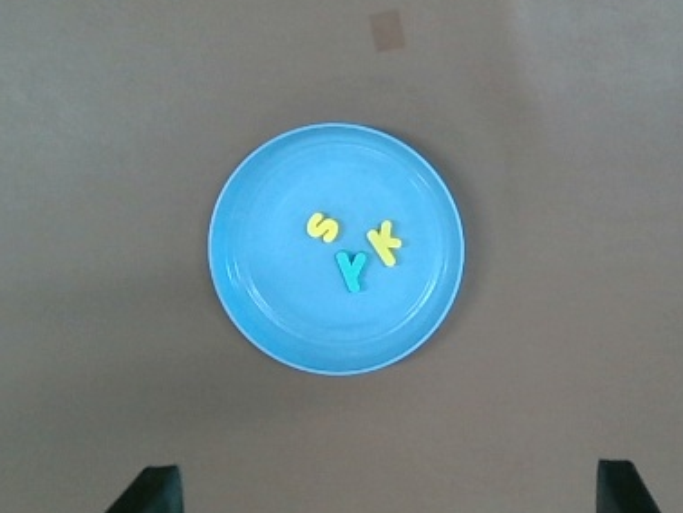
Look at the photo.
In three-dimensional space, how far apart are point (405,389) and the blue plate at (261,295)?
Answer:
141 mm.
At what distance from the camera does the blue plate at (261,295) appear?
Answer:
576 mm.
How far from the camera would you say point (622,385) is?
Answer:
563 mm.
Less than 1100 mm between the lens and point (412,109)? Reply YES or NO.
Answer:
YES.
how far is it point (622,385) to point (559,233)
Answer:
139 mm.
